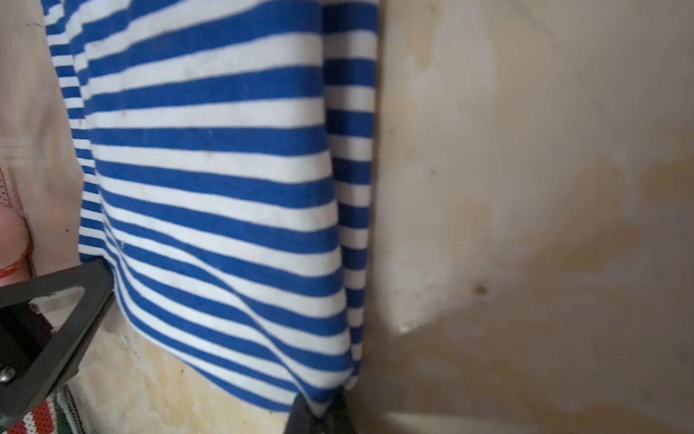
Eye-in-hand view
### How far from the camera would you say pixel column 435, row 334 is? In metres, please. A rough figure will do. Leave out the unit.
0.08

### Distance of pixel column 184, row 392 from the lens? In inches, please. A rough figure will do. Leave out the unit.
6

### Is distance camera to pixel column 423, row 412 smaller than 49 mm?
no

